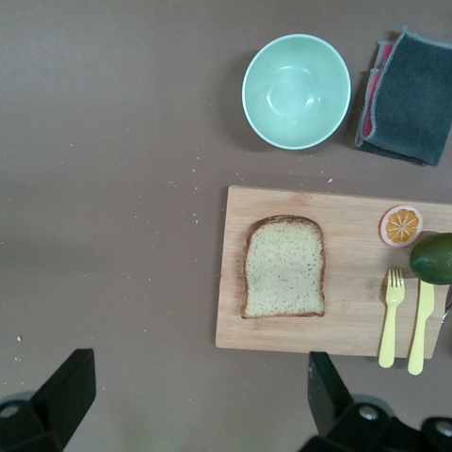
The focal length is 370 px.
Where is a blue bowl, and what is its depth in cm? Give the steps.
Location: (297, 80)
Edges: (256, 131), (336, 51)
Apparent span = sqrt((336 - 256)^2 + (131 - 51)^2) = 113 px
Actual span: about 11.9 cm
Distance = focal length * actual span / apparent span = 370 * 11.9 / 113 = 39.0 cm
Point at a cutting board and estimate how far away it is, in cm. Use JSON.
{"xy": [360, 259], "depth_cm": 49.6}
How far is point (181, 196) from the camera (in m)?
0.481
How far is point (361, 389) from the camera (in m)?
0.574
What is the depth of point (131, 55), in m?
0.432
